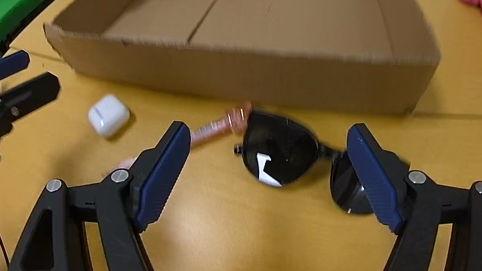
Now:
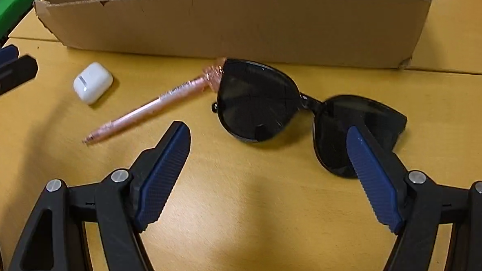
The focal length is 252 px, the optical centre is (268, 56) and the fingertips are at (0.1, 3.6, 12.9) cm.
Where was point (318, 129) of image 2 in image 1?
[334, 175]
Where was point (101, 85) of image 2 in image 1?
[118, 119]
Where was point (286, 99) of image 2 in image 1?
[305, 147]
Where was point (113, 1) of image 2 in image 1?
[132, 42]
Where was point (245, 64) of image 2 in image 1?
[270, 116]
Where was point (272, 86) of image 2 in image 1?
[293, 135]
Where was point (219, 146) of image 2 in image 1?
[242, 187]
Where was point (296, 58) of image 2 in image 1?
[309, 103]
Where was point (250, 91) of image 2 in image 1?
[272, 138]
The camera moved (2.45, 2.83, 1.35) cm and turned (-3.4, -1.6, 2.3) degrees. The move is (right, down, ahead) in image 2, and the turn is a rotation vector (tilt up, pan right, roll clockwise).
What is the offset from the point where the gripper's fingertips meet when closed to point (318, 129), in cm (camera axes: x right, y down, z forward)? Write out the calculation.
Same point in image 1: (334, 175)
Lens distortion: too large to triangulate
Estimated depth: about 15.8 cm
Right of the camera: about 3.3 cm
Down from the camera: about 4.8 cm
Offset = (right, down, depth) - fingertips = (3.3, 4.8, 15.8) - (0.1, 3.6, 12.9) = (3.2, 1.2, 2.9) cm
Between the fingers? no
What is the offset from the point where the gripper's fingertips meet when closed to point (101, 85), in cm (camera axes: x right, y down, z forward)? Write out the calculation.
Same point in image 1: (118, 119)
Lens distortion: too large to triangulate
Estimated depth: about 21.0 cm
Right of the camera: about -16.6 cm
Down from the camera: about 2.9 cm
Offset = (right, down, depth) - fingertips = (-16.6, 2.9, 21.0) - (0.1, 3.6, 12.9) = (-16.7, -0.7, 8.1) cm
Between the fingers? no
